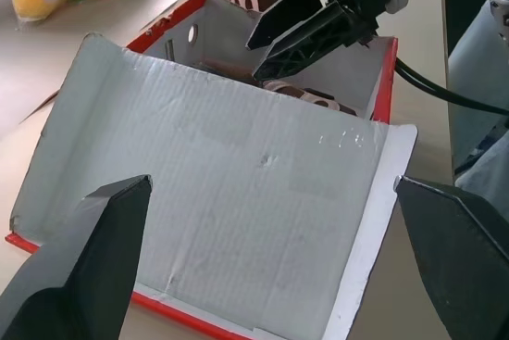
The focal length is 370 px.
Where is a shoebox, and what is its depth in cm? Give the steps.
Location: (274, 197)
Endpoints: (58, 96), (388, 221)
Span in pixels = √((388 - 58)² + (221 - 96)²) = 353 px
Actual span ≈ 21.3 cm
Depth = focal length × actual span / span in pixels = 370 × 21.3 / 353 = 22.3 cm
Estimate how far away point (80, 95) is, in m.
0.240
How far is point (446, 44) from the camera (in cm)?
49.1
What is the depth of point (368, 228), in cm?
19.9
